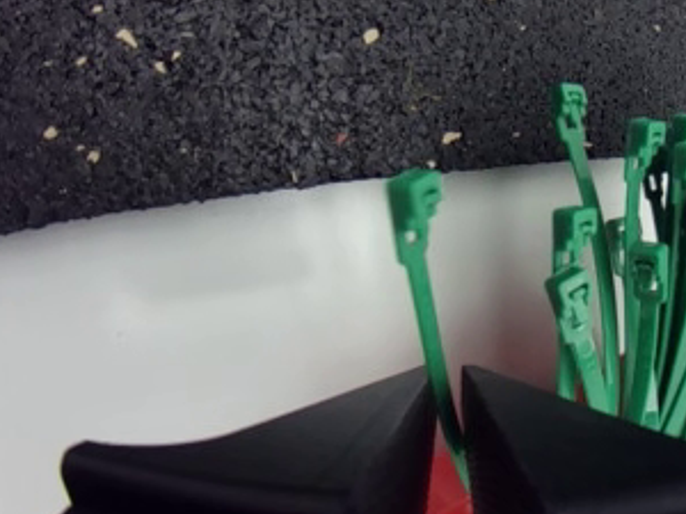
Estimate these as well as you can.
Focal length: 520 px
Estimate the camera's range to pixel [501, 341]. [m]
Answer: 0.183 metres
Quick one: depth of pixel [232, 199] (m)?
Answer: 0.138 metres
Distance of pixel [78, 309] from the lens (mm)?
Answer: 130 millimetres
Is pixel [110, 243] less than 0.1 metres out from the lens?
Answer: no
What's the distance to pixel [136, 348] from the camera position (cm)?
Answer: 13.8 centimetres
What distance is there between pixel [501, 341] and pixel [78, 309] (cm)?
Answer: 14.3 centimetres
